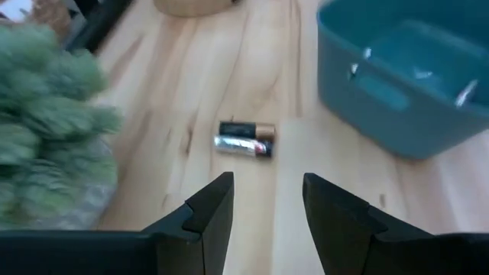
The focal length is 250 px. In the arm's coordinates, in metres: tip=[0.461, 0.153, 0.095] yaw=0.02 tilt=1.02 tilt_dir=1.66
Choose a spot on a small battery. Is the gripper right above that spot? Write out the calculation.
Small battery: at (230, 144)
Going straight down, the gripper lands at: (275, 238)
Offset right in the picture ≈ -0.032 m
Offset up in the picture ≈ 0.072 m
Picture right, in the arm's axes = (cos(yaw), sin(yaw)) = (cos(0.02), sin(0.02)) = (1.000, 0.020)
Picture up, in the arm's axes = (-sin(yaw), cos(yaw)) = (-0.020, 1.000)
Move = offset right × picture right + offset up × picture up = -0.032 × (1.000, 0.020) + 0.072 × (-0.020, 1.000) = (-0.033, 0.071) m
Target = tip + move = (0.461, 0.153) + (-0.033, 0.071) = (0.428, 0.224) m
Length of the move = √((-0.033)² + 0.071²) = 0.078 m
Lined up (within 0.02 m)? 0.078 ≥ 0.02, so no
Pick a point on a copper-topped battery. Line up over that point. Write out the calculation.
Copper-topped battery: at (250, 130)
Going straight down, the gripper lands at: (275, 238)
Offset right in the picture ≈ -0.015 m
Offset up in the picture ≈ 0.083 m
Picture right, in the arm's axes = (cos(yaw), sin(yaw)) = (cos(0.02), sin(0.02)) = (1.000, 0.020)
Picture up, in the arm's axes = (-sin(yaw), cos(yaw)) = (-0.020, 1.000)
Move = offset right × picture right + offset up × picture up = -0.015 × (1.000, 0.020) + 0.083 × (-0.020, 1.000) = (-0.017, 0.083) m
Target = tip + move = (0.461, 0.153) + (-0.017, 0.083) = (0.444, 0.236) m
Length of the move = √((-0.017)² + 0.083²) = 0.085 m
Lined up already (within 0.02 m)? 0.085 ≥ 0.02, so no
